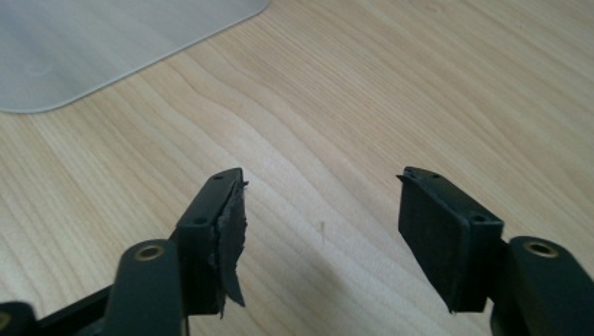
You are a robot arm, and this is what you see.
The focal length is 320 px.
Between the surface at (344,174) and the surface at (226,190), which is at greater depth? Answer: the surface at (344,174)
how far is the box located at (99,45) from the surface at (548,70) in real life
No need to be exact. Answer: 12 in
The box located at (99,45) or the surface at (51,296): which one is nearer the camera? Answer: the surface at (51,296)
